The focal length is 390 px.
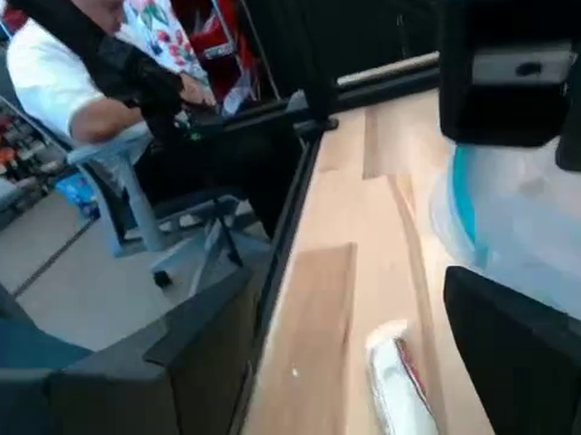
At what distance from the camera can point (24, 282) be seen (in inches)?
78.50

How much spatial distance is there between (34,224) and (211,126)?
2.706 m

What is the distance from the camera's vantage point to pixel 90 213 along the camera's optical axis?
243.1cm

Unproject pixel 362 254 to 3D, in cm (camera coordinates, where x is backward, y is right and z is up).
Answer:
(-26.3, 4.9, -2.5)

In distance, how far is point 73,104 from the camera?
0.951 meters

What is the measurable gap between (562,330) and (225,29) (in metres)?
1.962

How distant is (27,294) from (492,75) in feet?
7.243

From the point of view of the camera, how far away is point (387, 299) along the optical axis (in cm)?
22.1

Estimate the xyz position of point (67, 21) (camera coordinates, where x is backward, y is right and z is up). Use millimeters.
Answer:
(-515, -284, 251)

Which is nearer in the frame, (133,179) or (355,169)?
(355,169)

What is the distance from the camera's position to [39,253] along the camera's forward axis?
2248 mm

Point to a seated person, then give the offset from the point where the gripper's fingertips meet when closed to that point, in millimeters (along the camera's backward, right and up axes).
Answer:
(67, 85), offset (-847, -543, 332)

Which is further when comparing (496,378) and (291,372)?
(291,372)

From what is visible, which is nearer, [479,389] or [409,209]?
[479,389]

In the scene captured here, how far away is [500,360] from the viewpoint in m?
0.077

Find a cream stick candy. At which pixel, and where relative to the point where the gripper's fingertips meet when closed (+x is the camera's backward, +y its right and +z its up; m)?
(392,375), offset (-0.057, 0.026, -0.049)

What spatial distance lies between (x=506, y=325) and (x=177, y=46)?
1966 mm

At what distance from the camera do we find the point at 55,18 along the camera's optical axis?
1.680 feet

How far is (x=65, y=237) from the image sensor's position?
90.93 inches
